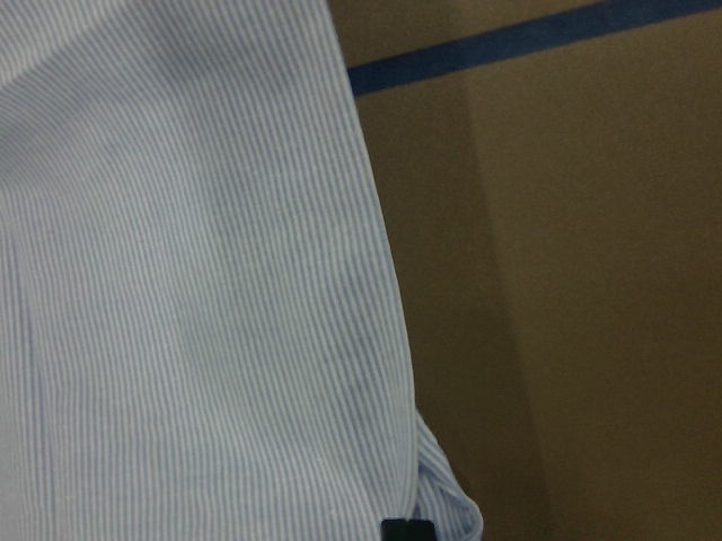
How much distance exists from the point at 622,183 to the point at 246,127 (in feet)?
0.392

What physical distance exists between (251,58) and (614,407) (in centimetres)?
15.8

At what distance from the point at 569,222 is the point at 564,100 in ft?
0.122

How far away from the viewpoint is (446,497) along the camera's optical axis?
0.162m

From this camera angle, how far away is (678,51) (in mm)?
150

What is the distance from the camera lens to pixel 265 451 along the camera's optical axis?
179 mm

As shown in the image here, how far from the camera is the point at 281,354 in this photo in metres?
0.175

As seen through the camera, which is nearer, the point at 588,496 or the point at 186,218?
the point at 588,496

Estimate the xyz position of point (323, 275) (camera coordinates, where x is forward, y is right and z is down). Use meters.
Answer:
(0.169, -0.013, 0.002)

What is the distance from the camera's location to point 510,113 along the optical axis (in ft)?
0.534

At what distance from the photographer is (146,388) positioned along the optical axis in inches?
7.63

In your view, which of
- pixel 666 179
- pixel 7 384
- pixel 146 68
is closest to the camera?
pixel 666 179

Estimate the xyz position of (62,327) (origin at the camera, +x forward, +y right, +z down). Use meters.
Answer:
(0.202, -0.116, 0.023)

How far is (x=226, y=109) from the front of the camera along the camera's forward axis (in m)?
0.174

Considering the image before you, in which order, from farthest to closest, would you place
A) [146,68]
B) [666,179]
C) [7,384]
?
1. [7,384]
2. [146,68]
3. [666,179]

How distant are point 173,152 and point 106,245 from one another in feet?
0.151

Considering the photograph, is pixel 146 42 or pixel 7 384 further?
pixel 7 384

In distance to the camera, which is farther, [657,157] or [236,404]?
[236,404]

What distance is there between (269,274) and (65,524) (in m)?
0.132

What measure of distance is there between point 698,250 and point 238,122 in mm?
148

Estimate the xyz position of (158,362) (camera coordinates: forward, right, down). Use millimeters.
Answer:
(192, -75, 35)

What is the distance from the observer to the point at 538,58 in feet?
0.525

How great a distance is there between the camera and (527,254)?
0.537 feet
